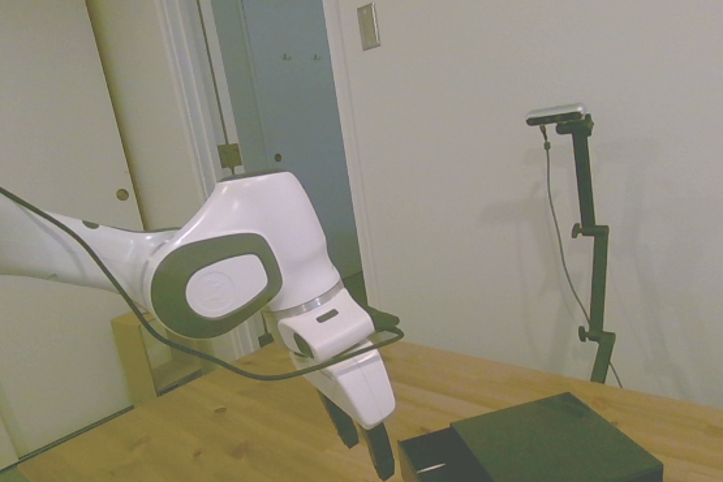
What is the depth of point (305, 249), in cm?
48.8
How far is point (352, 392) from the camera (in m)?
0.47
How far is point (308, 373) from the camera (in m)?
0.59
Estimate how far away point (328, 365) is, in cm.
47.0
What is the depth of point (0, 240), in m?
0.42
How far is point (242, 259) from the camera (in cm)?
44.1
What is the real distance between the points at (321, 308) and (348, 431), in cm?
20.5
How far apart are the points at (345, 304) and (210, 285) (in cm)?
13.2
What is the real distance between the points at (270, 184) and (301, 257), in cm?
7.3
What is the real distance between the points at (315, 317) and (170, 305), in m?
0.13
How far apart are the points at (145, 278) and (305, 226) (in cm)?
14.8
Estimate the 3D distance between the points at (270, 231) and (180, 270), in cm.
8.7
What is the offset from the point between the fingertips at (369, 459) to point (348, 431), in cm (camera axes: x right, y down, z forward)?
-2.7, -2.3, 2.8
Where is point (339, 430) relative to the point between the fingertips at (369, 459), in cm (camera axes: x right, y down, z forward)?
-3.7, -2.6, 2.2
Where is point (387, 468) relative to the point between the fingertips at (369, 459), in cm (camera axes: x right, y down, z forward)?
2.2, -0.7, -4.6
